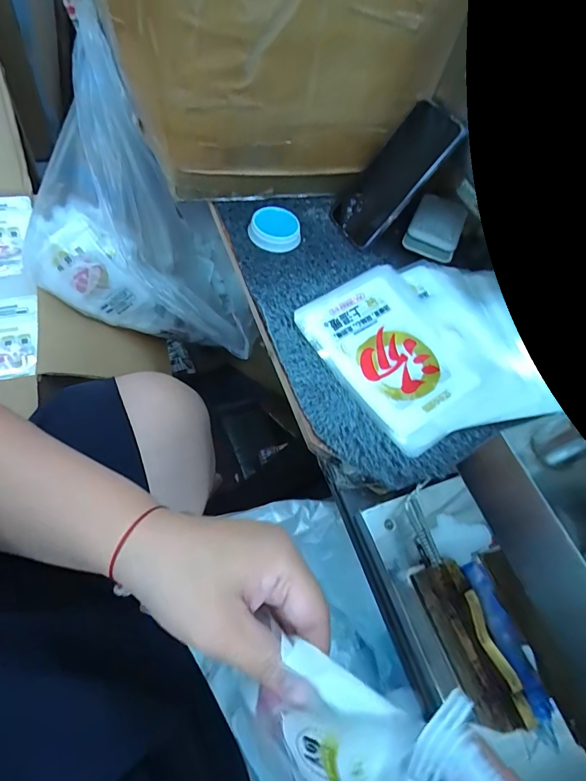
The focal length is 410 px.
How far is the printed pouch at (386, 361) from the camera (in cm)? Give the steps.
Opposite edges: (330, 292), (445, 435)
Real size parallel to the image plane: about 18.9 cm
Size in pixels = sqrt((445 - 330)^2 + (435 - 292)^2) = 184 px
Distance = focal length * real size / size in pixels = 410 * 18.9 / 184 = 42.1 cm
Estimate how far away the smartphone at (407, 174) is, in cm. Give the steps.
Opposite edges: (449, 112), (344, 234)
Real size parallel to the image plane: about 18.9 cm
Size in pixels = sqrt((449 - 344)^2 + (234 - 112)^2) = 161 px
Distance = focal length * real size / size in pixels = 410 * 18.9 / 161 = 48.1 cm
